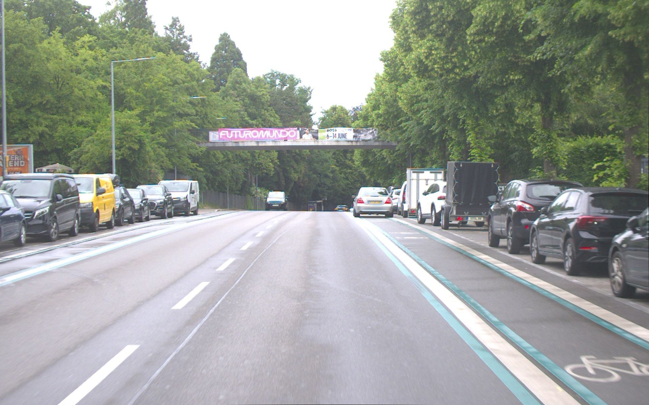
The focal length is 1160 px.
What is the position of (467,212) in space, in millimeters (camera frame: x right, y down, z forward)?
(4533, 444, 36198)

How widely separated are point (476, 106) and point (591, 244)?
3396 centimetres

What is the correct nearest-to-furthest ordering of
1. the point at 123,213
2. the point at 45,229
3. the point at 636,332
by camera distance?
the point at 636,332
the point at 45,229
the point at 123,213

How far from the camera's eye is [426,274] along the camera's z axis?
18.5m

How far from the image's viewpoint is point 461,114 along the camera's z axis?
197ft

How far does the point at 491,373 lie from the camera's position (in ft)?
30.1

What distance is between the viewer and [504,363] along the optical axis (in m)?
9.66

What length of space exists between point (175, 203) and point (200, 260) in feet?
111

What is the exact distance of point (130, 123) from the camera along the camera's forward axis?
245 ft

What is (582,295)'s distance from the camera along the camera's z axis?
1536 cm

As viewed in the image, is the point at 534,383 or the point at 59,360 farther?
the point at 59,360

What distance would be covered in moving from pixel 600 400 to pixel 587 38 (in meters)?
20.0

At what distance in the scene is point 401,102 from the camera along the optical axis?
2994 inches

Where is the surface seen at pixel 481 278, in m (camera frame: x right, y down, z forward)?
(2.45, 1.23, 17.83)

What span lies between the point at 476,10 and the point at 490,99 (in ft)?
58.4

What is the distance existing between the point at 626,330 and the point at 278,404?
5.48 m

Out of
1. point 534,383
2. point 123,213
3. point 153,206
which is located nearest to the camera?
point 534,383

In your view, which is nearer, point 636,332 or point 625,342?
point 625,342

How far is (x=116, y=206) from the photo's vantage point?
40.0 m

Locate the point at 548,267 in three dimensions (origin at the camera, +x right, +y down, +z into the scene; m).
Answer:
(3.89, 1.18, 19.91)

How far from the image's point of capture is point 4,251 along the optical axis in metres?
26.4

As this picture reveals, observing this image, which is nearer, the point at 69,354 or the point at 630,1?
the point at 69,354

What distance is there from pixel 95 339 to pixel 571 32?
20.1m
